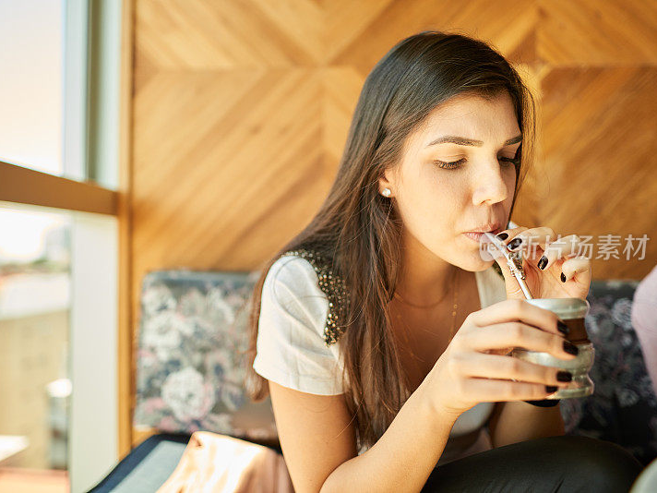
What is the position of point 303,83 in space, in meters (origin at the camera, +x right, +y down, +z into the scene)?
(-0.09, -0.55, 1.69)

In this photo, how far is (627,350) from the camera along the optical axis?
140 cm

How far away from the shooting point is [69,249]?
1707mm

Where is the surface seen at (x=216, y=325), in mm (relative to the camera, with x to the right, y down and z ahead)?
(-345, 243, 1536)

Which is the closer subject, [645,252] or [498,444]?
[498,444]

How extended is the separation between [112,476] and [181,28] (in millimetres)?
1399

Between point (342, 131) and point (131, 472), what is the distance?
1184mm

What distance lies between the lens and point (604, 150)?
163 cm

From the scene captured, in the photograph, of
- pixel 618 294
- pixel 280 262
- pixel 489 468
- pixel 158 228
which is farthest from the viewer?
pixel 158 228

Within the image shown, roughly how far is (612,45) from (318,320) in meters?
1.38

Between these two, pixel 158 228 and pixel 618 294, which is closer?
pixel 618 294

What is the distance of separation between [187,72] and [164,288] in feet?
2.44

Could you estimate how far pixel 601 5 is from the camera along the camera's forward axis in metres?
1.61

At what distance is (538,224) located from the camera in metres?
1.68

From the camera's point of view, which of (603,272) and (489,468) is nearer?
(489,468)

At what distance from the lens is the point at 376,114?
0.96 metres

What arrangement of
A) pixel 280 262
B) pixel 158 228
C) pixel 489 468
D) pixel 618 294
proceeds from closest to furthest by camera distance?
1. pixel 489 468
2. pixel 280 262
3. pixel 618 294
4. pixel 158 228

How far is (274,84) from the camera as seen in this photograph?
5.56 ft

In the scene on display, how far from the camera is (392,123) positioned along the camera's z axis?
0.93 m

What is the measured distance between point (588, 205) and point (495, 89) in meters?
0.92

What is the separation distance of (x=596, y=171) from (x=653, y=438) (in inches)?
31.4

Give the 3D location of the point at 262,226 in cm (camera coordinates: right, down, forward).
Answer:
(-23, -7, 172)

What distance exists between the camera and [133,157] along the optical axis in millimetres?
1720
